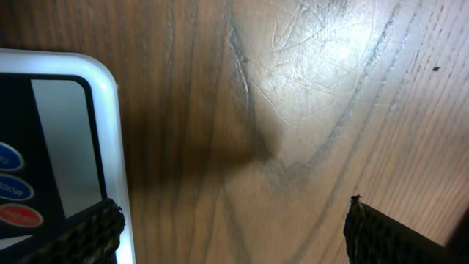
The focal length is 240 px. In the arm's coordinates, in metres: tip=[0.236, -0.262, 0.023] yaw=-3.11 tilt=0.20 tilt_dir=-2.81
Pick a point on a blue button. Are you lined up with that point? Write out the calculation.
Blue button: pixel (12, 162)
Going straight down, the gripper lands at: (222, 170)
Offset right in the image ≈ -0.078 m
Offset up in the image ≈ 0.024 m
Image right, in the arm's axes = (cos(yaw), sin(yaw)) = (cos(-3.11), sin(-3.11)) = (-1.000, -0.032)
Image up, in the arm's axes = (-sin(yaw), cos(yaw)) = (0.032, -1.000)
Move = offset right · image right + offset up · image up = -0.078 · (-1.000, -0.032) + 0.024 · (0.032, -1.000) = (0.079, -0.022) m
Target = tip + move = (0.236, -0.262) + (0.079, -0.022) = (0.315, -0.284) m
Distance to move = √(0.079² + (-0.022)²) = 0.082 m
Lined up (within 0.02 m)? 0.082 ≥ 0.02, so no
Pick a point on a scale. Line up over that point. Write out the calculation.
Scale: pixel (62, 169)
Going straight down, the gripper lands at: (222, 170)
Offset right in the image ≈ -0.064 m
Offset up in the image ≈ 0.019 m
Image right, in the arm's axes = (cos(yaw), sin(yaw)) = (cos(-3.11), sin(-3.11)) = (-1.000, -0.032)
Image up, in the arm's axes = (-sin(yaw), cos(yaw)) = (0.032, -1.000)
Move = offset right · image right + offset up · image up = -0.064 · (-1.000, -0.032) + 0.019 · (0.032, -1.000) = (0.065, -0.017) m
Target = tip + move = (0.236, -0.262) + (0.065, -0.017) = (0.301, -0.279) m
Distance to move = √(0.065² + (-0.017)²) = 0.067 m
Lined up before moving (within 0.02 m)? 0.067 ≥ 0.02, so no
